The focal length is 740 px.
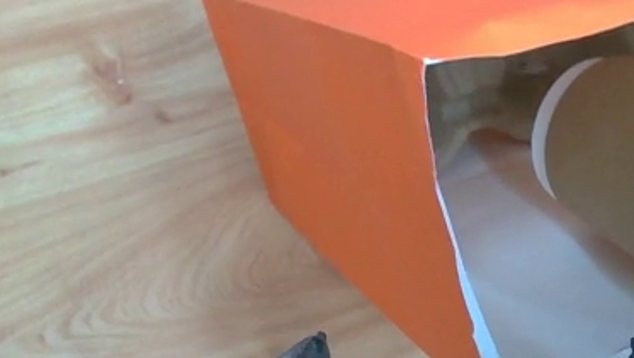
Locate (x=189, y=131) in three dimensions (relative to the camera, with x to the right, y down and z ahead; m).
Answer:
(-0.063, -0.023, 0.408)

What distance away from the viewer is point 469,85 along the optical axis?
391 mm

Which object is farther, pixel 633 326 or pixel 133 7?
pixel 133 7

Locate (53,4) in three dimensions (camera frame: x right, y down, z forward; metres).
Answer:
(-0.128, -0.086, 0.419)

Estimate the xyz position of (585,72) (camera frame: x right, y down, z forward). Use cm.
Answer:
(10.0, -4.1, 26.9)

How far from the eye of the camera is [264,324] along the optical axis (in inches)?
15.05

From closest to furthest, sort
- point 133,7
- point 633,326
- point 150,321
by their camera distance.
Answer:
1. point 633,326
2. point 150,321
3. point 133,7

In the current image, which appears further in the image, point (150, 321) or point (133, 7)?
point (133, 7)

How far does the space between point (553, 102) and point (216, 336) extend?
0.668 feet

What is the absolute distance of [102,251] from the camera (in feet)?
1.263

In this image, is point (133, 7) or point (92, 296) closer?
point (92, 296)

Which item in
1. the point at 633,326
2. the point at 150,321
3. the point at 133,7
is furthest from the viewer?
the point at 133,7

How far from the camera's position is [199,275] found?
38.6 cm

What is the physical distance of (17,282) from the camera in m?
0.377

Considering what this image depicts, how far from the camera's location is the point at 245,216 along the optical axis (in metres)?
0.398

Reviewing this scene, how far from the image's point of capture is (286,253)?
0.394 metres

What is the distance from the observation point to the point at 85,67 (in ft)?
1.350

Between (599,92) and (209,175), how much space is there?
0.708 feet

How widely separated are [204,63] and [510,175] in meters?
0.173

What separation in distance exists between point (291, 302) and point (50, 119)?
14.7 cm

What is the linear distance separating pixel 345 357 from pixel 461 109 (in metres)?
0.144

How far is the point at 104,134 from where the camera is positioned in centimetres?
40.2

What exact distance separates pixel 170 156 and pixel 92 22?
0.079m
